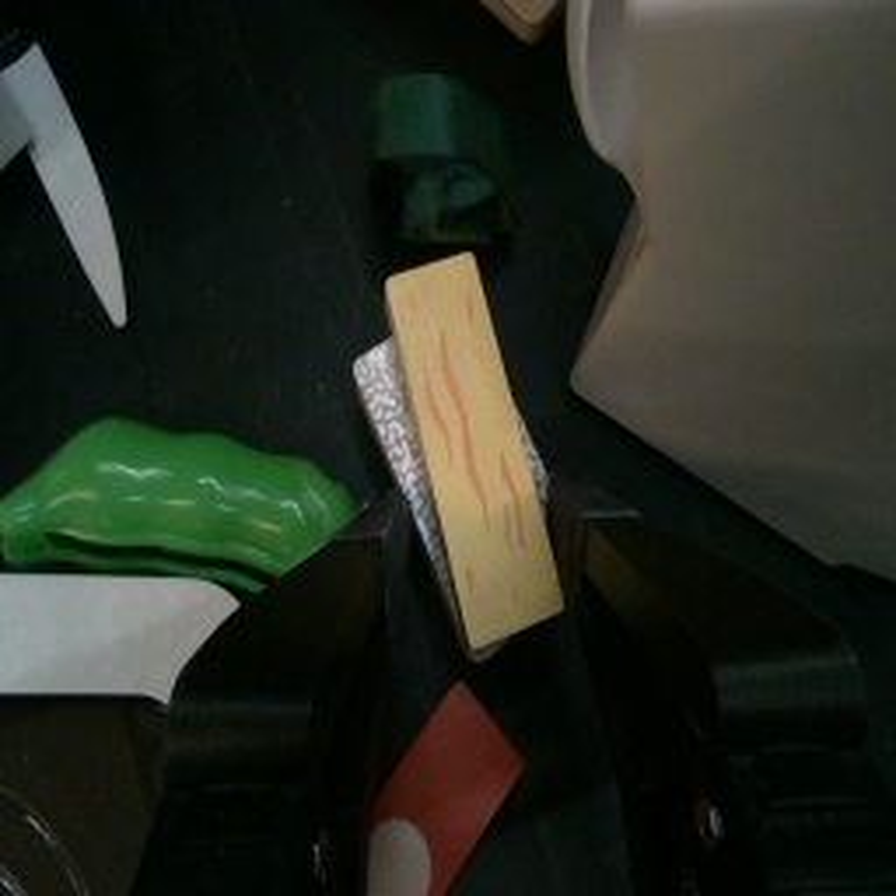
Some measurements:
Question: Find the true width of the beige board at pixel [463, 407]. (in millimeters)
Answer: About 24 mm

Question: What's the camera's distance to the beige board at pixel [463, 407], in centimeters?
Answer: About 13.8 cm

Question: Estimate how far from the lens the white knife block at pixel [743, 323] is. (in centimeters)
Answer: About 11.7 cm

